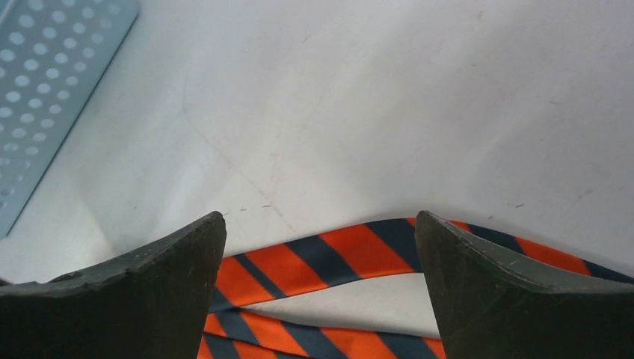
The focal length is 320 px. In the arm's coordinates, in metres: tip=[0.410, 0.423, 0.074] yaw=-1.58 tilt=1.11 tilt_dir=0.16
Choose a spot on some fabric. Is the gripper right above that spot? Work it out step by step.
Fabric: pixel (366, 250)
Going straight down, the gripper lands at: (350, 225)
Gap right in the picture ≈ 0.011 m
Gap up in the picture ≈ -0.016 m
Picture right, in the arm's axes = (cos(yaw), sin(yaw)) = (cos(-1.58), sin(-1.58)) = (-0.009, -1.000)
Picture up, in the arm's axes = (-sin(yaw), cos(yaw)) = (1.000, -0.009)
Move = gap right × picture right + gap up × picture up = 0.011 × (-0.009, -1.000) + (-0.016) × (1.000, -0.009) = (-0.016, -0.011) m
Goal = tip + move = (0.410, 0.423) + (-0.016, -0.011) = (0.394, 0.412) m
Length of the move = √((-0.016)² + (-0.011)²) = 0.019 m
Lined up (within 0.02 m)? 0.019 < 0.02, so yes
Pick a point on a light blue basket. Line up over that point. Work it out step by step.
Light blue basket: pixel (62, 35)
Going straight down, the gripper lands at: (350, 225)
Gap right in the picture ≈ -0.224 m
Gap up in the picture ≈ 0.157 m
Picture right, in the arm's axes = (cos(yaw), sin(yaw)) = (cos(-1.58), sin(-1.58)) = (-0.009, -1.000)
Picture up, in the arm's axes = (-sin(yaw), cos(yaw)) = (1.000, -0.009)
Move = gap right × picture right + gap up × picture up = -0.224 × (-0.009, -1.000) + 0.157 × (1.000, -0.009) = (0.159, 0.223) m
Goal = tip + move = (0.410, 0.423) + (0.159, 0.223) = (0.569, 0.646) m
Length of the move = √(0.159² + 0.223²) = 0.274 m
Lined up before the move (within 0.02 m)? 0.274 ≥ 0.02, so no
